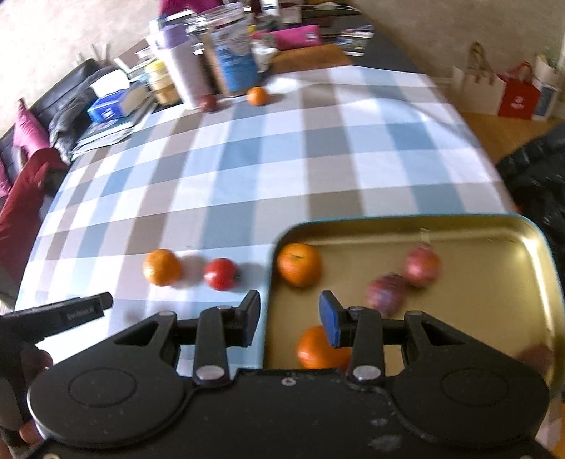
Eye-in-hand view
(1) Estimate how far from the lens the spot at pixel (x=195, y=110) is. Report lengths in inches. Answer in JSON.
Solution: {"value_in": 19.8}
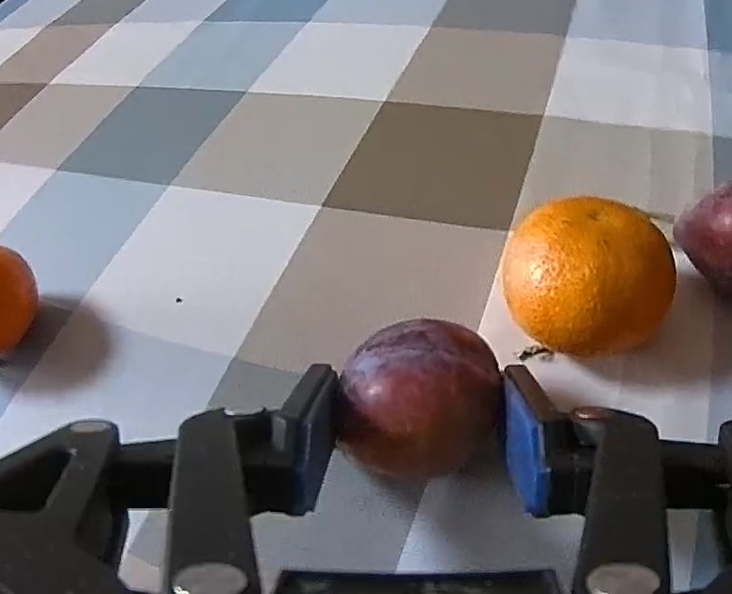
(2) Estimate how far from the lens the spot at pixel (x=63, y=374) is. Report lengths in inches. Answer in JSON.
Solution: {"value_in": 8.1}
